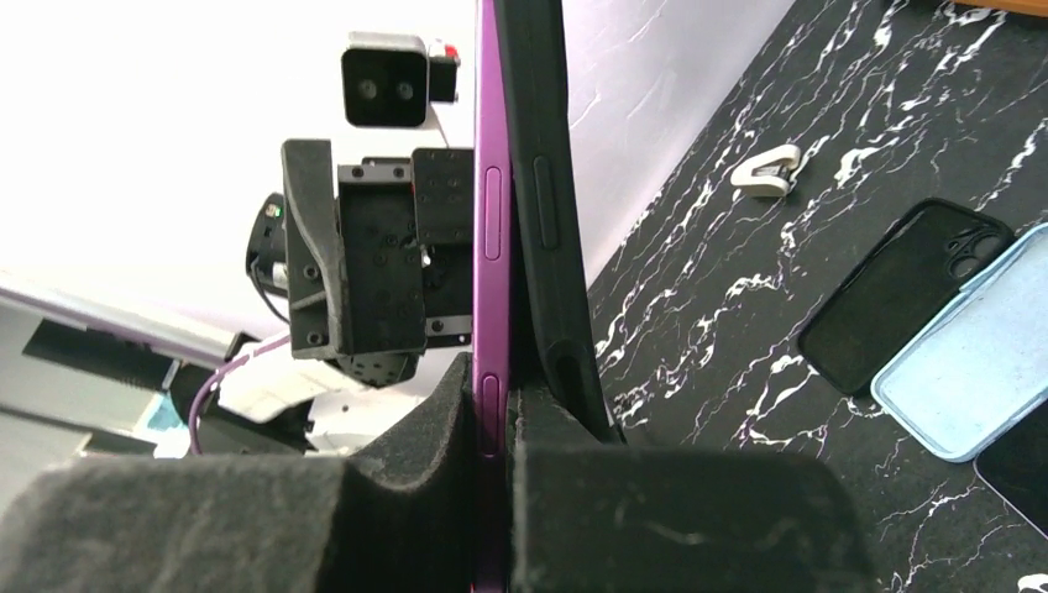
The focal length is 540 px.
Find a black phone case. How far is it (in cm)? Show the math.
Location: (544, 222)
Opposite edges: (519, 226), (576, 218)
Size in pixels = √((576 - 519)² + (226 - 218)²) = 58 px
Actual size ≈ 1.2 cm
Distance from the camera = focal length · actual size / size in pixels = 540 · 1.2 / 58 = 11.2 cm
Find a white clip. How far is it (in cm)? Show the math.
Location: (764, 169)
Opposite edges: (734, 171), (795, 171)
Size in pixels = 795 - 734 = 61 px
Actual size ≈ 5.9 cm
Distance from the camera = focal length · actual size / size in pixels = 540 · 5.9 / 61 = 52.2 cm
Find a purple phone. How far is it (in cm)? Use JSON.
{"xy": [492, 247], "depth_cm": 10.4}
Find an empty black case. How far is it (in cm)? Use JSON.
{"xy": [896, 297], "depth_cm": 39.2}
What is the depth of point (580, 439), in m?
0.086
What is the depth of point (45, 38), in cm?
57.9
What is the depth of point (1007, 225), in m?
0.350
